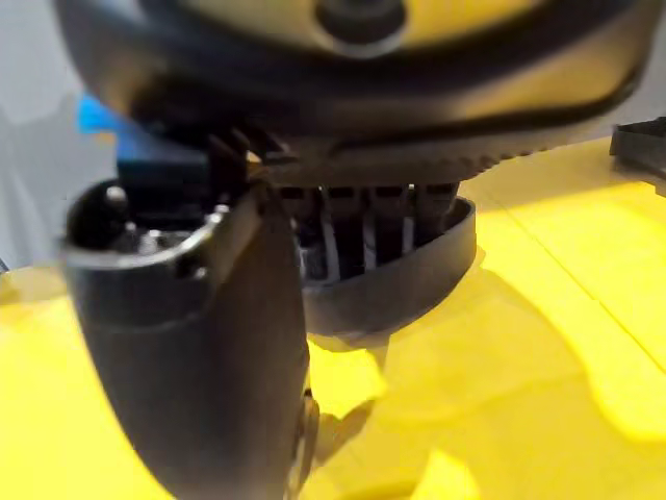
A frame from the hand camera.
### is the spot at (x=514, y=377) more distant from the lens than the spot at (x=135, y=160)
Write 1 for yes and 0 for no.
1

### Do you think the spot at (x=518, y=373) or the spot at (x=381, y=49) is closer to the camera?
The spot at (x=381, y=49)

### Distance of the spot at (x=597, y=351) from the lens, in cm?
13.4 cm

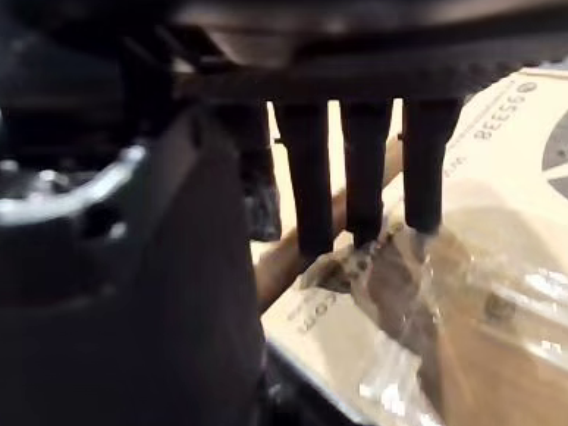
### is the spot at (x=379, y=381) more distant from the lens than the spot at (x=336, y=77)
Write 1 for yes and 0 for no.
1

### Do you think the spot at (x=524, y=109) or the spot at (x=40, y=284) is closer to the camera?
The spot at (x=40, y=284)

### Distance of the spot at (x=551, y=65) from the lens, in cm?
21.4 cm

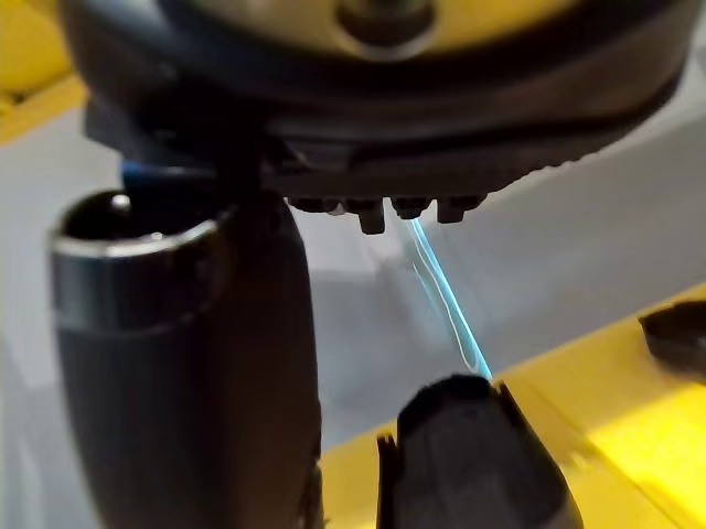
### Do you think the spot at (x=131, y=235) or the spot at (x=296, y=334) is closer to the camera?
The spot at (x=131, y=235)

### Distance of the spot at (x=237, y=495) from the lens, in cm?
5.7 cm

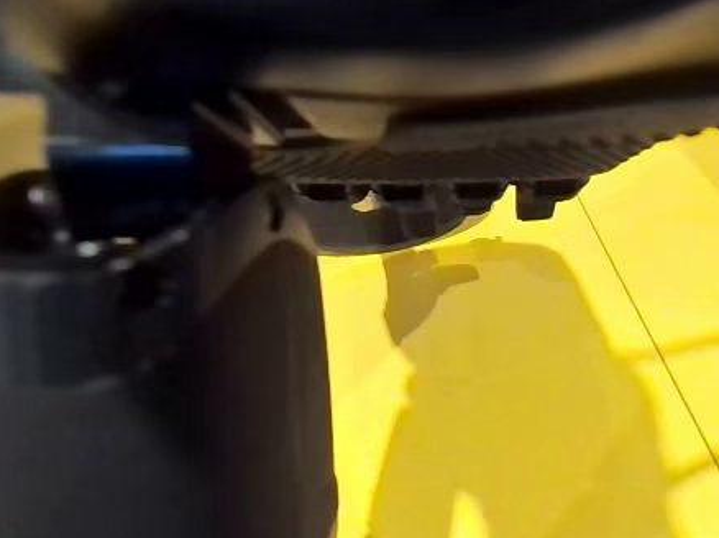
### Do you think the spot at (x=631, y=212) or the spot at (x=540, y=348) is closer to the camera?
The spot at (x=540, y=348)

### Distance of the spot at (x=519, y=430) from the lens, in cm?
18.0 cm

